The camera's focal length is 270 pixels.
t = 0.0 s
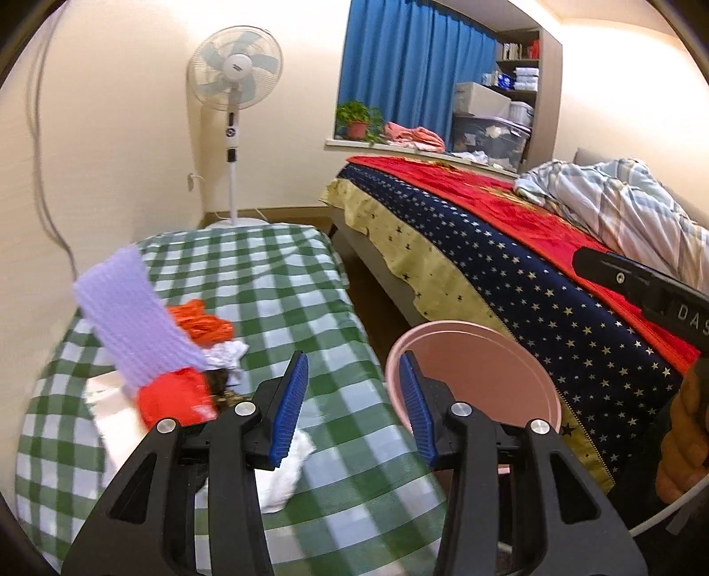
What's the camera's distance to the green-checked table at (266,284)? 0.392m
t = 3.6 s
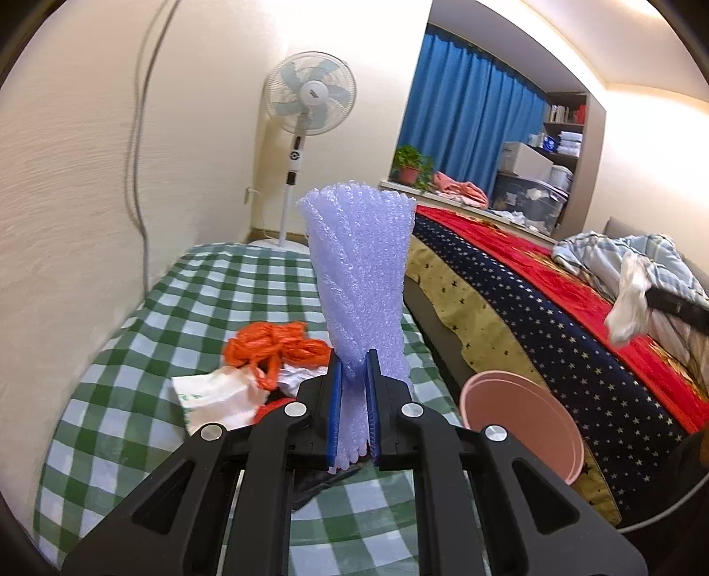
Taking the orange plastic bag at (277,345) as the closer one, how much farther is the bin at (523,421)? 0.119m
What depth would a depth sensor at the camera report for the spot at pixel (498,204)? 2.319m
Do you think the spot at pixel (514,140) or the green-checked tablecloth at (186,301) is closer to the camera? the green-checked tablecloth at (186,301)
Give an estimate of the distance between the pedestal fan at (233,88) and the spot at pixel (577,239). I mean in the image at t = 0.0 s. 1.364m
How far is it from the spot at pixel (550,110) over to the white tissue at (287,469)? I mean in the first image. 3.020m
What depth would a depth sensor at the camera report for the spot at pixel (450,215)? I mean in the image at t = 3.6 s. 1.065m
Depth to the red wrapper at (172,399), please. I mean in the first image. 0.162m
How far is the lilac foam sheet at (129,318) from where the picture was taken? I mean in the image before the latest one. 0.176m
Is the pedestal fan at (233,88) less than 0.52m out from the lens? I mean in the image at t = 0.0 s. no
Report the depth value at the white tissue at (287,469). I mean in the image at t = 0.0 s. 0.170m
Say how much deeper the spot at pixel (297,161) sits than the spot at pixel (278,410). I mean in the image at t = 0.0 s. 1.357m
